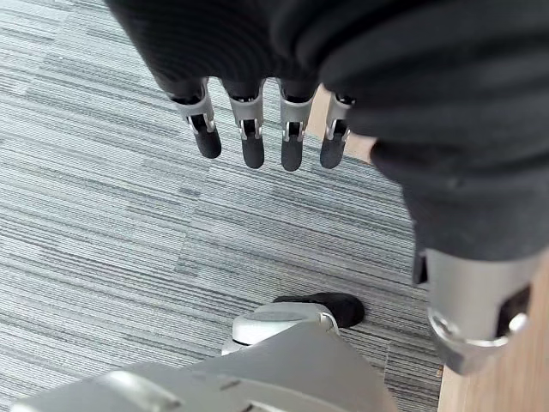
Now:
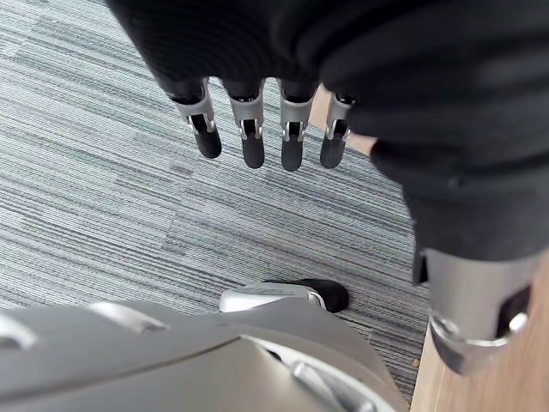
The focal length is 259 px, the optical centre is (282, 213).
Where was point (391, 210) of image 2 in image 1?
[402, 218]
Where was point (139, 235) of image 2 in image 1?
[152, 259]
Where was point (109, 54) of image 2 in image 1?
[114, 85]
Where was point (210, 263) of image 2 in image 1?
[223, 283]
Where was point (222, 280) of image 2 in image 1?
[235, 299]
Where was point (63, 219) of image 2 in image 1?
[79, 248]
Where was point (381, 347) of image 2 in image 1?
[401, 359]
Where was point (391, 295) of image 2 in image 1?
[408, 305]
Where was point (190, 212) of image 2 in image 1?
[200, 233]
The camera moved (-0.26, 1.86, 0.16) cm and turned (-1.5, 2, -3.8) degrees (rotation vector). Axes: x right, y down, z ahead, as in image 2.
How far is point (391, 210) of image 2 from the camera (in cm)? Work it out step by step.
Match in image 1: (402, 218)
Lens distortion: small
Corrected for the turn = (402, 218) rotated by (1.5, -2, 3.8) degrees = (391, 219)
Parallax in y = 219 - 210 = 9 px, too small to triangulate
Depth ≈ 60.3 cm
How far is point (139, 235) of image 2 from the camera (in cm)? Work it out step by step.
Match in image 1: (152, 259)
Lens distortion: small
Corrected for the turn = (152, 259) rotated by (1.5, -2, 3.8) degrees = (138, 244)
Parallax in y = 244 - 235 = 9 px, too small to triangulate
Depth ≈ 53.6 cm
